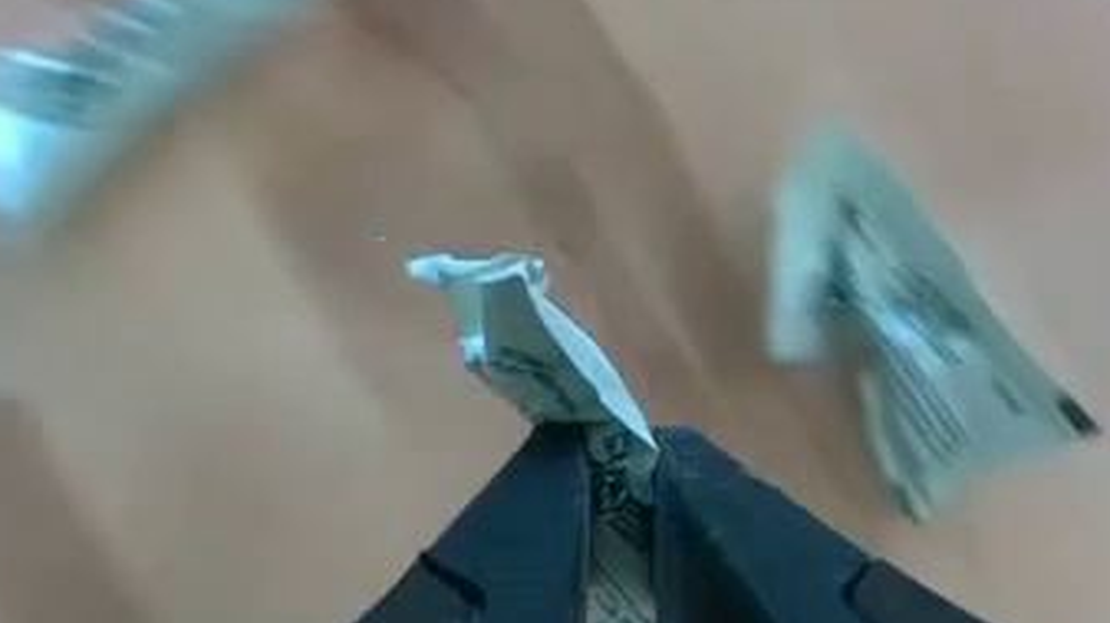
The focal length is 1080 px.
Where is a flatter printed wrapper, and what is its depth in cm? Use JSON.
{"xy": [877, 295], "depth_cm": 15.4}
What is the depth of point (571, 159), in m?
0.162
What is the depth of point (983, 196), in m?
0.163
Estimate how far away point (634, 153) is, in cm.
16.2
